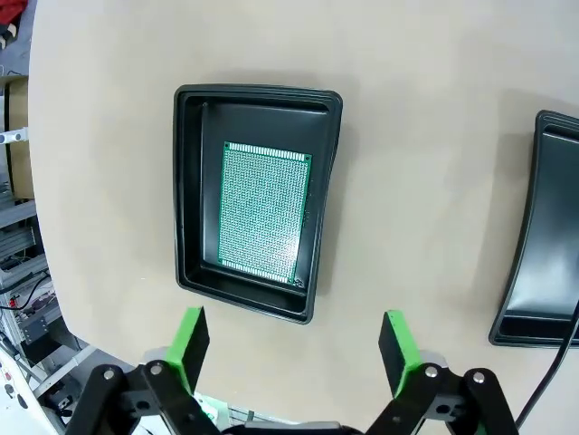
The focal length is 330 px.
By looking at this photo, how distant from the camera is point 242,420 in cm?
60.1

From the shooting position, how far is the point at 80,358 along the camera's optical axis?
147.4 cm

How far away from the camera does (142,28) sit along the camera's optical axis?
0.27m

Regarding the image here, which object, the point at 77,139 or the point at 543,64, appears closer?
the point at 543,64

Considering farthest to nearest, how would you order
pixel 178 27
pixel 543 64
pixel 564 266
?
pixel 178 27 > pixel 564 266 > pixel 543 64

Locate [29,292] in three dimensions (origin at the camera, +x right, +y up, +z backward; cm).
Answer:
(-146.8, -37.3, -138.2)

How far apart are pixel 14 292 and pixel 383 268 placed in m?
1.86

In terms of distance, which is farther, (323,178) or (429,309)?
(429,309)

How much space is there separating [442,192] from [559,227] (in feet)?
0.38

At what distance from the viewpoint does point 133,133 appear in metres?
0.31

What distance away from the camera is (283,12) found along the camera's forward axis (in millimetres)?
228

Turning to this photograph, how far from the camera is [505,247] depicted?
9.05 inches

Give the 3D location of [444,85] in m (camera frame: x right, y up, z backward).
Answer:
(0.118, 0.106, -0.210)

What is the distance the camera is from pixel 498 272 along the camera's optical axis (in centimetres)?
23.7

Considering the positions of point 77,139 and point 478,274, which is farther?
point 77,139

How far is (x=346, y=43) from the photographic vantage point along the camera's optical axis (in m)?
0.22

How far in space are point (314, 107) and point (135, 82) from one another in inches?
7.65

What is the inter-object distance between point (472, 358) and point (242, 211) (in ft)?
0.87

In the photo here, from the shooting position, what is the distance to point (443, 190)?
0.770ft

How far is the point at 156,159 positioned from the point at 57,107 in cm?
19.9

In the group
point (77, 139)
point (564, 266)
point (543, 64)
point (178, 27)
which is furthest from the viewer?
point (77, 139)

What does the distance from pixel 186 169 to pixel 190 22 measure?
0.469 ft

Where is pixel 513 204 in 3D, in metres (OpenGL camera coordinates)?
(0.181, 0.018, -0.218)
